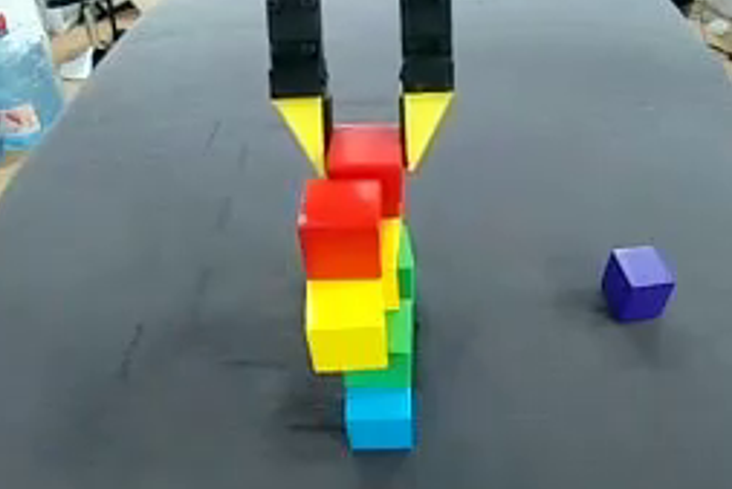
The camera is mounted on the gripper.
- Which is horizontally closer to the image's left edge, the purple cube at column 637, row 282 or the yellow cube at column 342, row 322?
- The yellow cube
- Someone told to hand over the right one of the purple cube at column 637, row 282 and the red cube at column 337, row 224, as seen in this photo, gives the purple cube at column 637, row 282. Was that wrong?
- No
